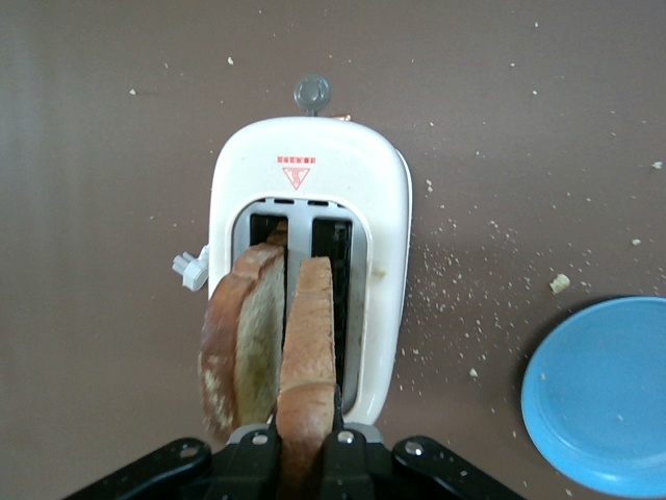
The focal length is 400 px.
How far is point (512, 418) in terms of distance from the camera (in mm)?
415

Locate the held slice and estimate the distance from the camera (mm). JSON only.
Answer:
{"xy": [309, 365], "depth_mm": 140}

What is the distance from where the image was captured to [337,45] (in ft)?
1.25

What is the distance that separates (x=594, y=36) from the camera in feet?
1.13

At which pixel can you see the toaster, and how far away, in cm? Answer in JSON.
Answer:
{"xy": [385, 261], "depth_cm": 24.8}

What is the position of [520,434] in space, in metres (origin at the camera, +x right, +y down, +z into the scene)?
(0.192, 0.188, 0.417)

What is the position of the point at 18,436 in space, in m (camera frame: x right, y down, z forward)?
(-0.426, 0.244, 0.536)

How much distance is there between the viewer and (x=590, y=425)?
39.7 centimetres

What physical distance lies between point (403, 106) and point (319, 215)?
7.40 inches

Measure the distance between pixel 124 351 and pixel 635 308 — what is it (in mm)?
545

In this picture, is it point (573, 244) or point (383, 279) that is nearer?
point (383, 279)

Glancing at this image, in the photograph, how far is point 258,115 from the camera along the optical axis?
40.5 cm

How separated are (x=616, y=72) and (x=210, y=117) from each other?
0.38 meters

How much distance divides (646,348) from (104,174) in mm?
581

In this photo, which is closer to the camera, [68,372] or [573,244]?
[573,244]

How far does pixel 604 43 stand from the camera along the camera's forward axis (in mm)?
345

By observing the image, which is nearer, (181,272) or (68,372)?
(181,272)

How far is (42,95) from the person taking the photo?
1.451 ft

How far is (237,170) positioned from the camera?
25.0 centimetres
